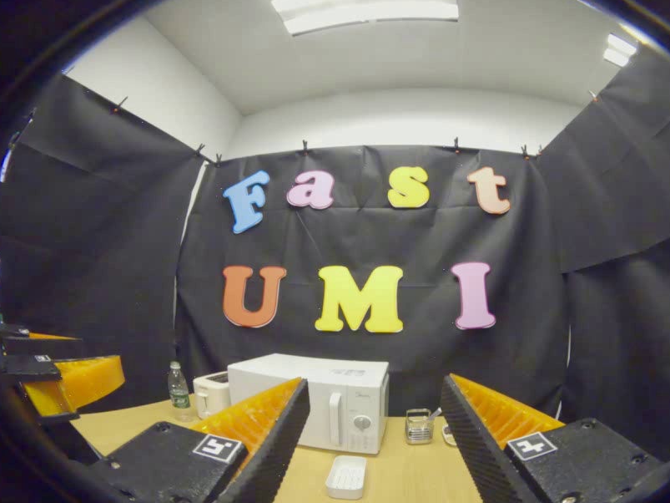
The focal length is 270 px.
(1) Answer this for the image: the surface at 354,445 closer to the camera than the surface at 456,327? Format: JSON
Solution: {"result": true}
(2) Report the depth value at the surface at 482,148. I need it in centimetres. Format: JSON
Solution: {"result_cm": 126}
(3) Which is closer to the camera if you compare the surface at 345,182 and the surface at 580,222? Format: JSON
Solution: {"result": "surface at 580,222"}
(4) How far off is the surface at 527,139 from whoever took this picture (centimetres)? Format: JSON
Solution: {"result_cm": 147}
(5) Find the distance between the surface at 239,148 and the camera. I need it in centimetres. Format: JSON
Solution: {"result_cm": 215}
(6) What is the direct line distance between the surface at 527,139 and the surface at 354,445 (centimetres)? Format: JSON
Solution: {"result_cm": 229}
